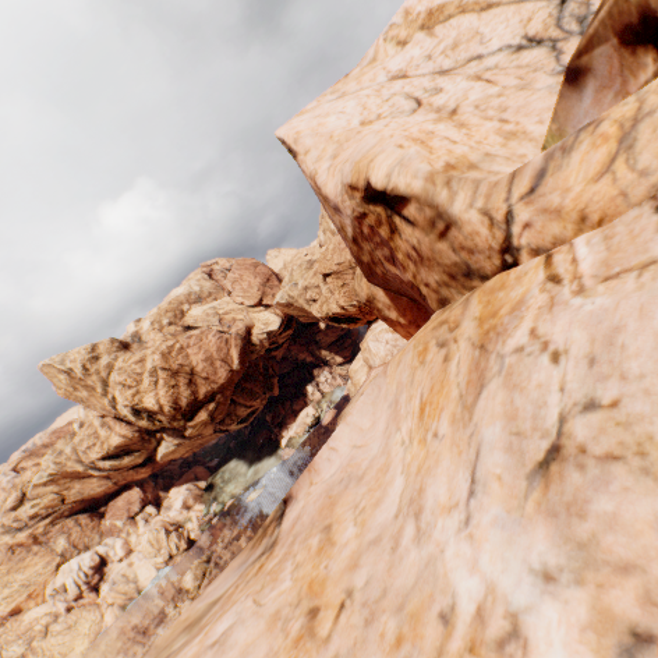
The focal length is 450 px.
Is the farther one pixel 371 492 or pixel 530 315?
pixel 371 492

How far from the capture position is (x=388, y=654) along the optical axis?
5.29 m

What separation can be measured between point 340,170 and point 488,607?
1060 centimetres

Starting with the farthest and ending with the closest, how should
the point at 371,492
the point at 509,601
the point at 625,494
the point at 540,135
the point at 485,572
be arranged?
the point at 540,135
the point at 371,492
the point at 485,572
the point at 509,601
the point at 625,494

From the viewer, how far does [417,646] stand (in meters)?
5.07

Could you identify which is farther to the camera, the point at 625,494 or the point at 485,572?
the point at 485,572

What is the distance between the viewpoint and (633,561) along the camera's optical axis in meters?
3.78

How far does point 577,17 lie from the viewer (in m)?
13.9

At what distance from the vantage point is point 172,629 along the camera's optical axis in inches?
421

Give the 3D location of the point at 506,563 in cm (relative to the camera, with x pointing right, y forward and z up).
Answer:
(189, 461, -246)

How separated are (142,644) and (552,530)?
8567cm

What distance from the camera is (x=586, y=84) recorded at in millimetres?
7800

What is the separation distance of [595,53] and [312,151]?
317 inches

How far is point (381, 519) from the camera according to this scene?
7191 mm

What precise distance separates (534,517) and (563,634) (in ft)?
3.33

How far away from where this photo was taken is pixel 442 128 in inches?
450

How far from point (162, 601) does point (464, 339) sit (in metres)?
91.5

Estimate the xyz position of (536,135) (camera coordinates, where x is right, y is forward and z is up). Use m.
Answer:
(4.89, 9.88, 4.54)

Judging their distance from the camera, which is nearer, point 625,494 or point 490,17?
point 625,494

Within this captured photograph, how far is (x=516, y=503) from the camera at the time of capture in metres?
4.94

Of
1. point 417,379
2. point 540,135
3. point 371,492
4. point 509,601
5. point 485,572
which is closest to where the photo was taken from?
point 509,601

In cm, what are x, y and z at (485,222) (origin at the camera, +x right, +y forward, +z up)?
(293, 794, 198)

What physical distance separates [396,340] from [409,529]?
220ft
